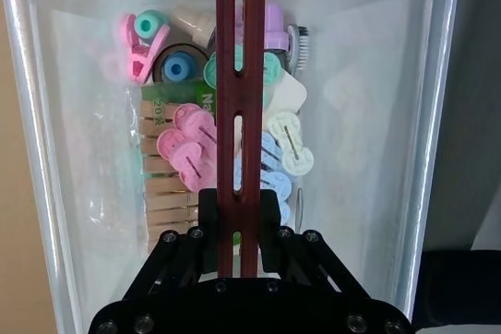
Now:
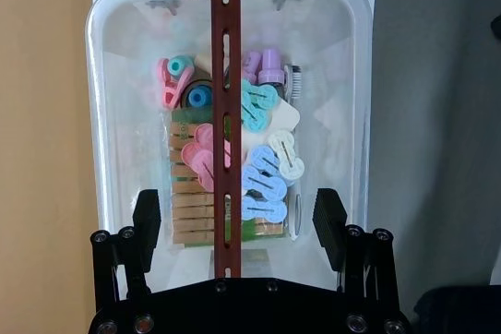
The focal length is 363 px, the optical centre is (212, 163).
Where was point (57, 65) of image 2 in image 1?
out of view
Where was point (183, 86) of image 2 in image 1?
[156, 53]
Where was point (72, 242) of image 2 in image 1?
[31, 233]
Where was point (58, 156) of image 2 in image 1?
[6, 134]
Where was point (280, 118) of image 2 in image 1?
[282, 96]
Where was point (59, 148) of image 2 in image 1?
[6, 124]
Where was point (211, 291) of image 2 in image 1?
on the gripper
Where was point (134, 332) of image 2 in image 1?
on the gripper
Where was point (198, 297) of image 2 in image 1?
on the gripper
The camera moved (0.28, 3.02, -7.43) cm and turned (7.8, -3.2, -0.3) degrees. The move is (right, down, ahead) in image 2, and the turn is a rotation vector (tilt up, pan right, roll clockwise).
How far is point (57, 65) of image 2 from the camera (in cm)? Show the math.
In image 1: out of view, so can't triangulate
Depth by eye ≈ 44.6 cm
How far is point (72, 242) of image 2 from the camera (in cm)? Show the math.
In image 1: (31, 233)
Lens distortion: small
Without the rotation = (31, 233) rotated by (-7.8, 3.2, 0.3) degrees = (49, 282)
Disparity in y = 282 − 242 = 40 px
Pixels from centre = 282 − 163 = 119 px
Depth = (focal length × move down − pixels from centre × move ahead) / disparity = (363 × 3.02 − 119 × (-7.43)) / 40 = (1096.26 − (-884.17)) / 40 = 1980.43 / 40 = 49.5 cm
